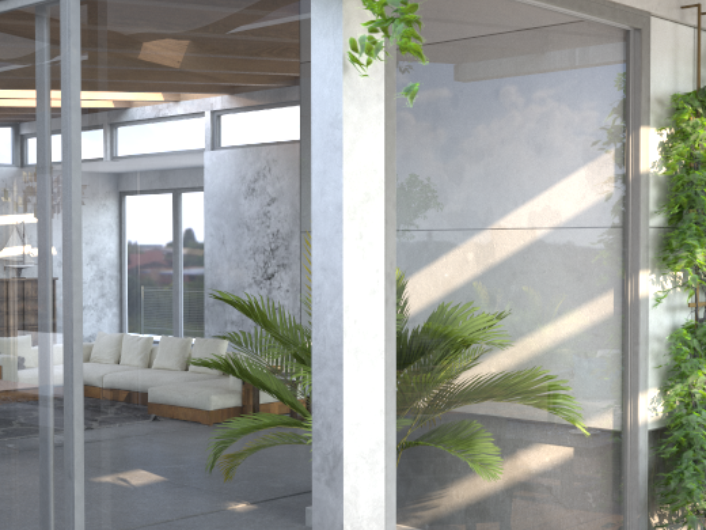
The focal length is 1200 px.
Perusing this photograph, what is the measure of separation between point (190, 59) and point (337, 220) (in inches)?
43.3

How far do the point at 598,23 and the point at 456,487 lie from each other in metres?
2.12

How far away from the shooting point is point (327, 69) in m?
4.05

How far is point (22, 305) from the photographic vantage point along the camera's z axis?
5.40 m

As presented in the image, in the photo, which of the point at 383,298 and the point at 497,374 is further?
the point at 497,374

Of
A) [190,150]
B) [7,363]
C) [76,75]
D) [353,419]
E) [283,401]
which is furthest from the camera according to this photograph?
[7,363]

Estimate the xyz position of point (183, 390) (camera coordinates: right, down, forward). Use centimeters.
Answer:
(-67, 50, 475)

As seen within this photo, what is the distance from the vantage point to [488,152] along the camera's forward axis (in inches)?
184

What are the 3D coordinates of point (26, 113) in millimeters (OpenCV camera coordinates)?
(-1440, -667, 5360)

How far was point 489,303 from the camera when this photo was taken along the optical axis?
4686 millimetres

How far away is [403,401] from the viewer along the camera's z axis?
432 cm

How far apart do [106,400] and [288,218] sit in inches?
53.1

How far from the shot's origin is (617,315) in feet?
17.6

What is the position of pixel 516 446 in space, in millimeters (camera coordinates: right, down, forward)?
(659, 730, 4823)

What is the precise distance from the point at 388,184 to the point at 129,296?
138 cm

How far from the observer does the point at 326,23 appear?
405cm

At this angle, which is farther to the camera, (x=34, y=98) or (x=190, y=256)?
(x=34, y=98)

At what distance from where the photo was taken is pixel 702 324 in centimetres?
553

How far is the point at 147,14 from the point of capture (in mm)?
4888

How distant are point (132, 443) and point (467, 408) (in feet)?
4.67

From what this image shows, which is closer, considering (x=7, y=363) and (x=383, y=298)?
(x=383, y=298)

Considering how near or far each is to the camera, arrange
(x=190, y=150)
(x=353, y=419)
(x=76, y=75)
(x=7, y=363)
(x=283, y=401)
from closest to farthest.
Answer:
1. (x=353, y=419)
2. (x=283, y=401)
3. (x=190, y=150)
4. (x=76, y=75)
5. (x=7, y=363)

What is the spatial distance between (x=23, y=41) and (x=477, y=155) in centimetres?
215
